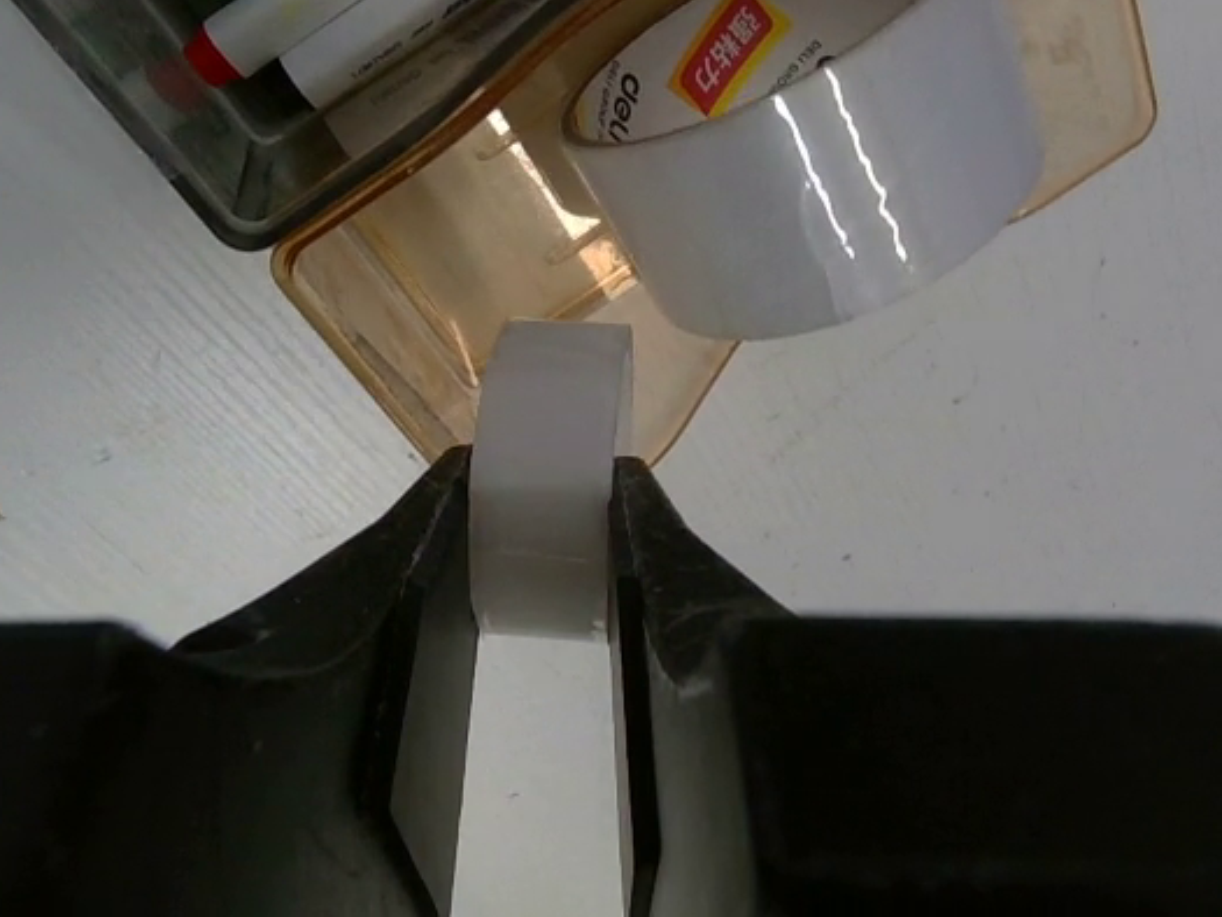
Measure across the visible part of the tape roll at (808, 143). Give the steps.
Real span ≈ 7.3 cm
Edges: (624, 244), (1012, 27)
Span in the image = √((1012 − 624)² + (244 − 27)²) = 445 px
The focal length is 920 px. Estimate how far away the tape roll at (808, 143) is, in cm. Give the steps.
Distance from the camera = focal length × real span / span in the image = 920 × 7.3 / 445 = 15.1 cm
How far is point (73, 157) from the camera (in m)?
0.193
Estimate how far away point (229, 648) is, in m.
0.070
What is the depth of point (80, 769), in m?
0.039
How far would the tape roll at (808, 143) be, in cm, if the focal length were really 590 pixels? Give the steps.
Distance from the camera = focal length × real span / span in the image = 590 × 7.3 / 445 = 9.7 cm
